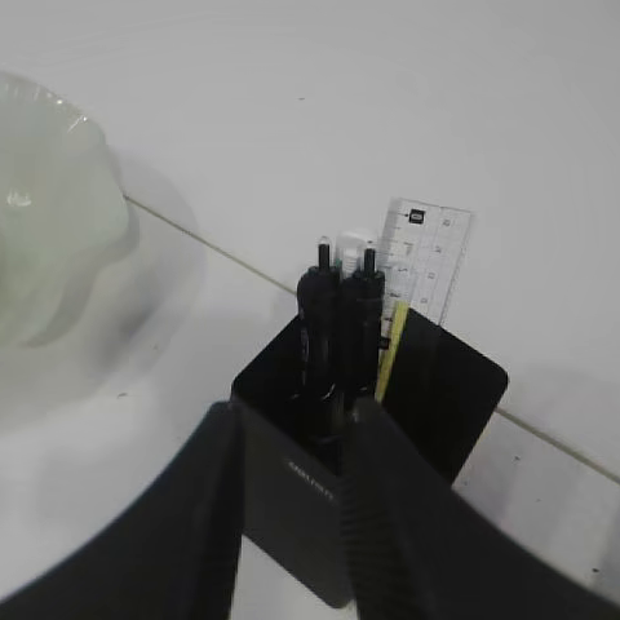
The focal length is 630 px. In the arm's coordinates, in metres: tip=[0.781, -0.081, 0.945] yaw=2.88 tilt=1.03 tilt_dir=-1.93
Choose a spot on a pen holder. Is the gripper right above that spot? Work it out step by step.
Pen holder: pixel (292, 497)
Spot straight below the gripper: (218, 584)
Gap right in the image ≈ 0.020 m
Gap up in the image ≈ 0.017 m
Image right, in the arm's axes = (cos(yaw), sin(yaw)) = (cos(2.88), sin(2.88)) = (-0.966, 0.259)
Image up, in the arm's axes = (-sin(yaw), cos(yaw)) = (-0.259, -0.966)
Move = gap right × image right + gap up × image up = 0.020 × (-0.966, 0.259) + 0.017 × (-0.259, -0.966) = (-0.024, -0.011) m
New position = tip + move = (0.781, -0.081) + (-0.024, -0.011) = (0.757, -0.092) m
Length of the move = √((-0.024)² + (-0.011)²) = 0.026 m
Lined up (within 0.02 m)? 0.026 ≥ 0.02, so no
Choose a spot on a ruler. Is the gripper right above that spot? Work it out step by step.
Ruler: pixel (424, 258)
Spot straight below the gripper: (218, 584)
Gap right in the image ≈ 0.060 m
Gap up in the image ≈ 0.088 m
Image right, in the arm's axes = (cos(yaw), sin(yaw)) = (cos(2.88), sin(2.88)) = (-0.966, 0.259)
Image up, in the arm's axes = (-sin(yaw), cos(yaw)) = (-0.259, -0.966)
Move = gap right × image right + gap up × image up = 0.060 × (-0.966, 0.259) + 0.088 × (-0.259, -0.966) = (-0.081, -0.069) m
New position = tip + move = (0.781, -0.081) + (-0.081, -0.069) = (0.700, -0.150) m
Length of the move = √((-0.081)² + (-0.069)²) = 0.106 m
Lined up (within 0.02 m)? 0.106 ≥ 0.02, so no
